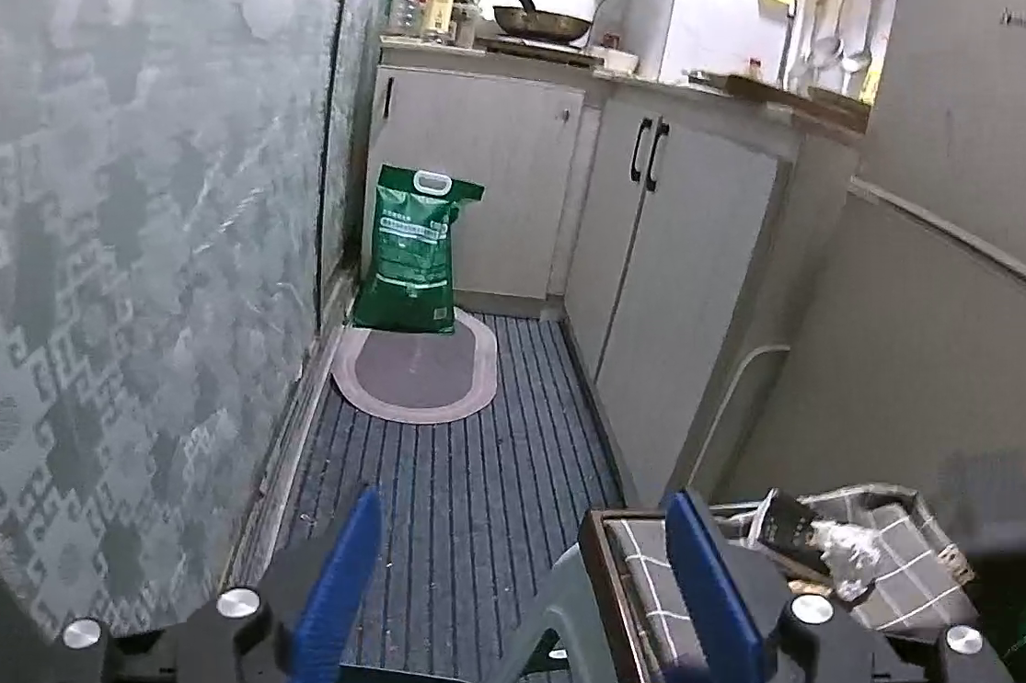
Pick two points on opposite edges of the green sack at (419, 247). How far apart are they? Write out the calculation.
True size ≈ 41.8 cm
Endpoints: (404, 330), (433, 172)
Size in pixels = sqrt((433 - 404)^2 + (330 - 172)^2) = 161 px
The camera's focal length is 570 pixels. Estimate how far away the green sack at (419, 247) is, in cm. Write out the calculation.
Distance = focal length * true size / size in pixels = 570 * 41.8 / 161 = 148.0 cm
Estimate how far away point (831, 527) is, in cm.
32.5
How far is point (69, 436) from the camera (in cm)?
27.1
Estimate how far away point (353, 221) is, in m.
1.559
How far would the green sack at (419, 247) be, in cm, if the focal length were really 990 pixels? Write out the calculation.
Distance = focal length * true size / size in pixels = 990 * 41.8 / 161 = 257.0 cm
